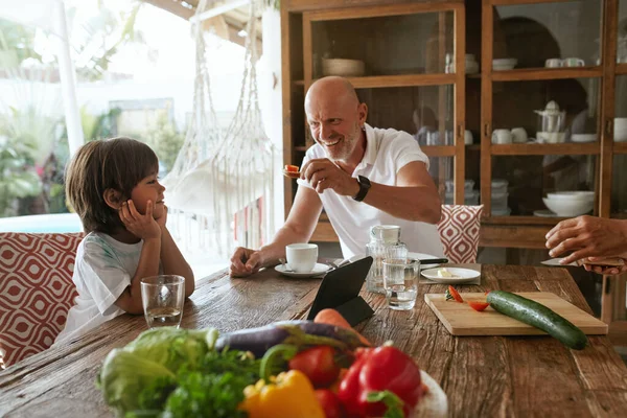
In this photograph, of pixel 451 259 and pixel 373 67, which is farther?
pixel 373 67

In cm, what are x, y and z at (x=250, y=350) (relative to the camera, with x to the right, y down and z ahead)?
(-8, 17, 69)

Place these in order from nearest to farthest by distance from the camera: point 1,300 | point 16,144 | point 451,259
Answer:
point 1,300, point 451,259, point 16,144

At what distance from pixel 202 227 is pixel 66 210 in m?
0.96

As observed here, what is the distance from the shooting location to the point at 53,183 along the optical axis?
3.35 m

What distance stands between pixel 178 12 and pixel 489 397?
312 centimetres

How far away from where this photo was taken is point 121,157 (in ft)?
5.14

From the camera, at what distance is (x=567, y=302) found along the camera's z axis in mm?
1394

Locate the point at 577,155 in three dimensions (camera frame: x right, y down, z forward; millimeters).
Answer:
(1433, -292, 3141)

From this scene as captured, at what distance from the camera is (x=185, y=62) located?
3.61m

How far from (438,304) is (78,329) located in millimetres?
894

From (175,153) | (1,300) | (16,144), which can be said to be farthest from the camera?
(175,153)

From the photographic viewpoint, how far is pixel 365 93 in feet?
11.2

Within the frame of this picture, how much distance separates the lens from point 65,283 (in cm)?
168

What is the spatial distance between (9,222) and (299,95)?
177 cm

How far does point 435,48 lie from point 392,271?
2.19 metres

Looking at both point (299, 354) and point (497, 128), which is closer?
point (299, 354)

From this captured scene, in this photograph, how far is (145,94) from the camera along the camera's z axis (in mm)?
3908

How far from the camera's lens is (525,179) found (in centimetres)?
323

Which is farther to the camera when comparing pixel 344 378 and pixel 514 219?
pixel 514 219

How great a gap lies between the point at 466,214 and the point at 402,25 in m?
1.33

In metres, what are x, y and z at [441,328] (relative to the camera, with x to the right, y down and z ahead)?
(0.27, 0.26, 1.24)

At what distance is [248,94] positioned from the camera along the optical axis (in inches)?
117
